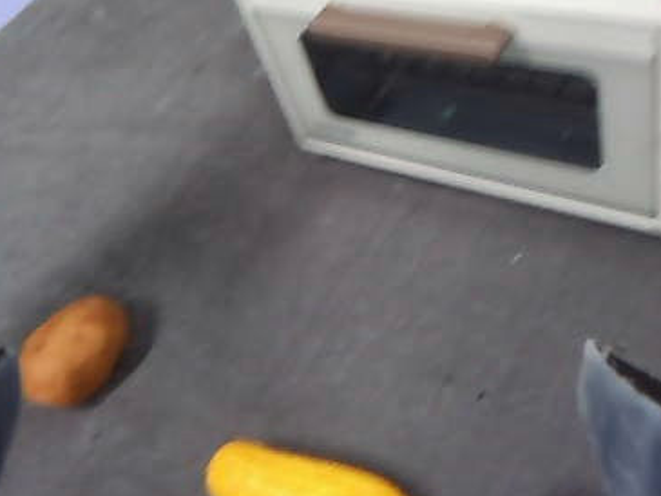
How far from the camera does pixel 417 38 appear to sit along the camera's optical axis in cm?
49.2

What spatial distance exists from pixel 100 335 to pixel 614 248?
1.248 ft

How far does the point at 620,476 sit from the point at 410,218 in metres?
0.539

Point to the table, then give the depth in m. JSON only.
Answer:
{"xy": [263, 270], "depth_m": 0.665}

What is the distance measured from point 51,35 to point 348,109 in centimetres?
52.8

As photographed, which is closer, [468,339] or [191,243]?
[468,339]

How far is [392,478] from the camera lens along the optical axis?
52.7cm

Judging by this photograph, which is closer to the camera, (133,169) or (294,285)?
(294,285)

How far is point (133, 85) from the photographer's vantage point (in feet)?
2.893

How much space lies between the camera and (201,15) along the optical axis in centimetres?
93.3

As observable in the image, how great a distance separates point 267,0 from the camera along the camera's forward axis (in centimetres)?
57.6

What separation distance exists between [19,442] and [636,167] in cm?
48.3

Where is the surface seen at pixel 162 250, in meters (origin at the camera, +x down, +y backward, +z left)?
(0.002, -0.711, 0.147)

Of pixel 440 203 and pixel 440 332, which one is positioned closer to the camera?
pixel 440 332

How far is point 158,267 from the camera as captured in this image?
700mm

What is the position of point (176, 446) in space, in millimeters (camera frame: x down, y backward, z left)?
(140, -583, 109)

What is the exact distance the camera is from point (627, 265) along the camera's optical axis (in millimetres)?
578

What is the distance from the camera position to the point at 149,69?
0.891 meters
